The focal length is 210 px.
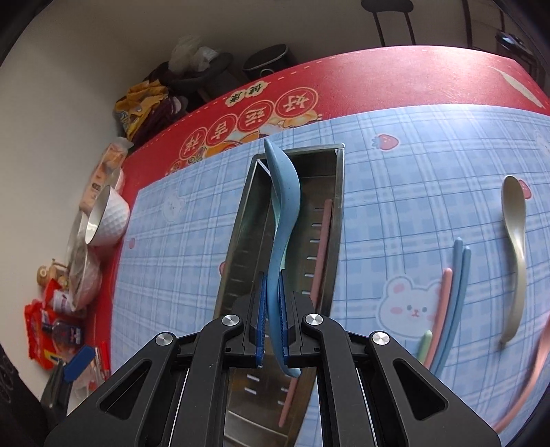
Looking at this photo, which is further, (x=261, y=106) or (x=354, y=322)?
(x=261, y=106)

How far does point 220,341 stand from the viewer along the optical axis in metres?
0.07

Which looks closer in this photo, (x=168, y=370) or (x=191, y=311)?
(x=168, y=370)

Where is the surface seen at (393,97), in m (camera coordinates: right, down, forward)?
(0.162, -0.174, 0.208)

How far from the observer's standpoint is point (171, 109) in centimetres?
64.6

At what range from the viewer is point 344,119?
0.756 feet

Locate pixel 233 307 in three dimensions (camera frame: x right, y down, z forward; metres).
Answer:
(-0.017, 0.036, 0.091)

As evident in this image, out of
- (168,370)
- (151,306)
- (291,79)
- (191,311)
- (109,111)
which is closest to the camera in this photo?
(168,370)

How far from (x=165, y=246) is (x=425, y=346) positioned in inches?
13.58

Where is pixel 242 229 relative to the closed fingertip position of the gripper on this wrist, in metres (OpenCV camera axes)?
(-0.027, -0.036, 0.064)

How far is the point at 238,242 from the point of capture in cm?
18.9

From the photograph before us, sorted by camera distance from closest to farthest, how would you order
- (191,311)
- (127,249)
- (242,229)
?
(242,229)
(191,311)
(127,249)

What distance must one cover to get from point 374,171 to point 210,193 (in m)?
0.21

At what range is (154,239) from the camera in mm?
323

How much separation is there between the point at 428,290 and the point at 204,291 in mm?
230

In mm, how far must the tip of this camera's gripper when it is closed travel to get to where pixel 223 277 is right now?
64

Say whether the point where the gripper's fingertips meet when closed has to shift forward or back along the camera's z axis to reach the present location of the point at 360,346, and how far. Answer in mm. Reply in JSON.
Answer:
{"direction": "back", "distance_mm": 61}

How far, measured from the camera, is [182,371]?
0.06 meters

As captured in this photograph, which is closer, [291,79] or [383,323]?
[383,323]

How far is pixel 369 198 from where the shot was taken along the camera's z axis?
0.18 meters

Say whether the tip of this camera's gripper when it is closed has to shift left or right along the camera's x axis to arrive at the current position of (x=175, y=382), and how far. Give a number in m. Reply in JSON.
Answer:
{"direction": "left", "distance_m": 0.036}

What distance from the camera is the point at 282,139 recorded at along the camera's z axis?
26.4 cm

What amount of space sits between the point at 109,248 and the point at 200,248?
0.36 metres

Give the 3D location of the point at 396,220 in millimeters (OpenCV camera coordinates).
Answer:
(111, -7, 165)

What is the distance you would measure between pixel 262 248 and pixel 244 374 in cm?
13.4

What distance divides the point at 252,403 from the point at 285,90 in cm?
44.1

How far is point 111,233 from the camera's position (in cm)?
36.3
